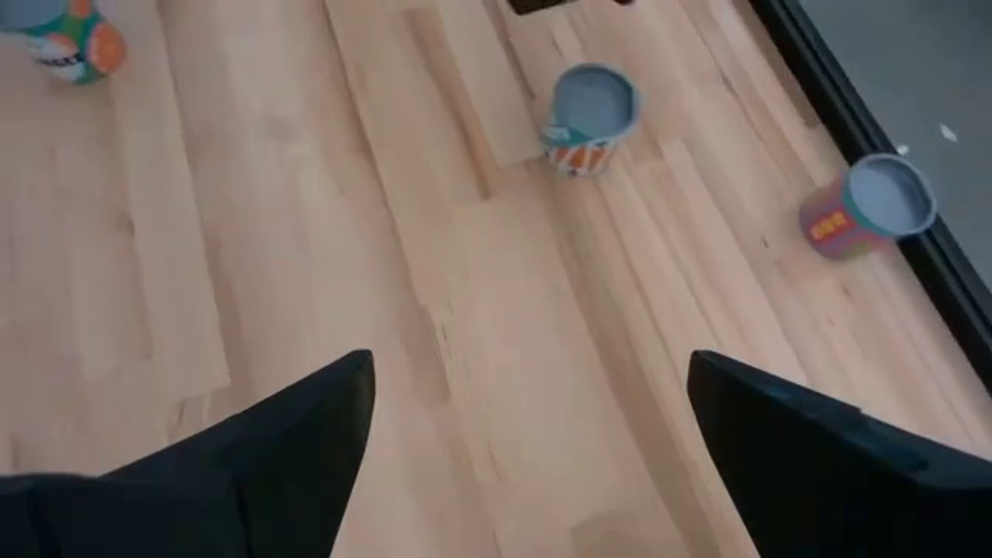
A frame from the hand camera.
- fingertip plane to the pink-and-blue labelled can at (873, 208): 26 cm
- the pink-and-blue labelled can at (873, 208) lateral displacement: 27 cm right
